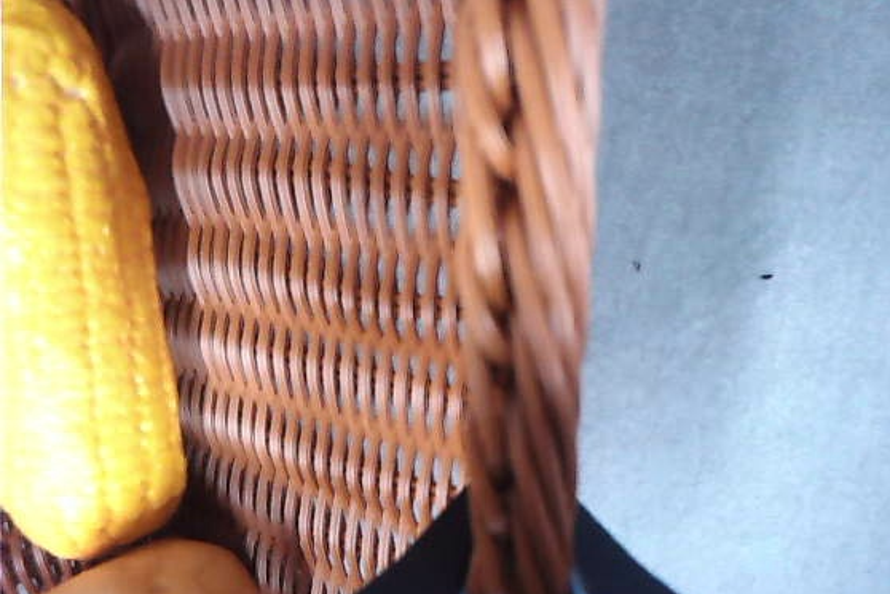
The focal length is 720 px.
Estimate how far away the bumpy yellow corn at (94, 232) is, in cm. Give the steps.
Physical size ~ 12.9 cm
Opposite edges: (94, 45), (94, 558)
Apparent size = 558 - 45 = 513 px
Distance = focal length * physical size / apparent size = 720 * 12.9 / 513 = 18.1 cm
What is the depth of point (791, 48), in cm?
28.2
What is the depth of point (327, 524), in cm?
18.6
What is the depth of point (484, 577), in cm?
9.3
